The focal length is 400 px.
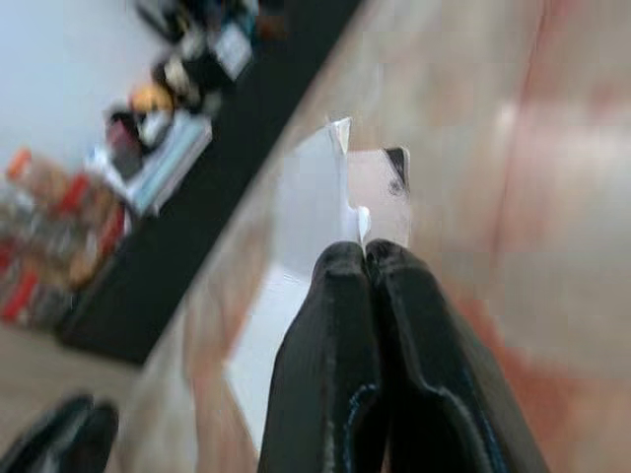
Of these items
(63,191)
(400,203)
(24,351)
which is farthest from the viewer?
(63,191)

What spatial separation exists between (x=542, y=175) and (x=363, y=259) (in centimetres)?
8.9

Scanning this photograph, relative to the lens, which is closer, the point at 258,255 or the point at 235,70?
the point at 258,255

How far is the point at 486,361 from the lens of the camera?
63 millimetres

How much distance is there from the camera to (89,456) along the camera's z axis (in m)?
0.193

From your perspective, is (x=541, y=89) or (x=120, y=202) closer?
(x=541, y=89)

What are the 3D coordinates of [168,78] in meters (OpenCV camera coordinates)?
(-0.394, -0.411, 1.084)

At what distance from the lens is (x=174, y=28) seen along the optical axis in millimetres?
1134

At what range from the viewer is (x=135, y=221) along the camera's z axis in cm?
88.6

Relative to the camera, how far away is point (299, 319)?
0.070 m

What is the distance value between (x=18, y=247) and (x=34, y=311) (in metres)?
0.140

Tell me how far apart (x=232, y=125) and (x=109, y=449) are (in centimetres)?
77.6

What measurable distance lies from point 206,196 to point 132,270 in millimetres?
227

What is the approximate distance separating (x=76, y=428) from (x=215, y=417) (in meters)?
0.078

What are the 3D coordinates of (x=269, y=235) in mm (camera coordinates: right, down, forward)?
(-23, 3, 213)

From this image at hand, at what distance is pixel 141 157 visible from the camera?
0.863m

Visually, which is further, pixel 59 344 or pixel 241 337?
pixel 59 344

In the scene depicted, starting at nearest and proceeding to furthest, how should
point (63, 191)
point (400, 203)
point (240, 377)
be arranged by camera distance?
point (400, 203) < point (240, 377) < point (63, 191)

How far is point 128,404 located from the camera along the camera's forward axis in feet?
0.768

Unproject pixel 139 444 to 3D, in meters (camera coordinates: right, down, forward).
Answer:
(-0.091, 0.114, 0.208)

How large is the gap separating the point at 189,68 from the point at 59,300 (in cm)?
59.8

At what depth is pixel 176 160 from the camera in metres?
0.827

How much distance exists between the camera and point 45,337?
82.9 centimetres
